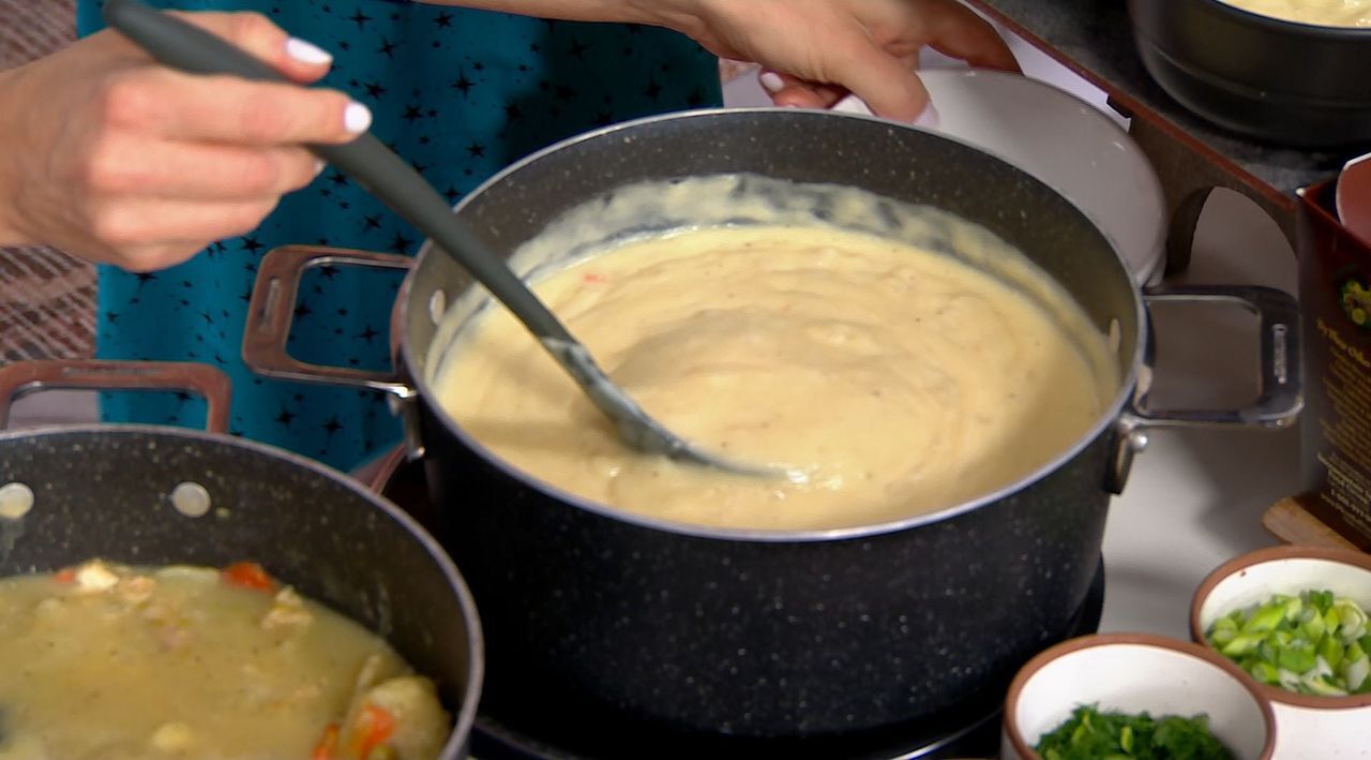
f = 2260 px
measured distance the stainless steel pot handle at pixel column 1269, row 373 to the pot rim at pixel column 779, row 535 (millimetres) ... 236
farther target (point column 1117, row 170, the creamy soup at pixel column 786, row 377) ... point column 1117, row 170
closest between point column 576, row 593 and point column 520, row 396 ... point column 576, row 593
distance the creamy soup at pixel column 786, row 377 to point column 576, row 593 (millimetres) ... 193
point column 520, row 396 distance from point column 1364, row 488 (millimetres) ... 374
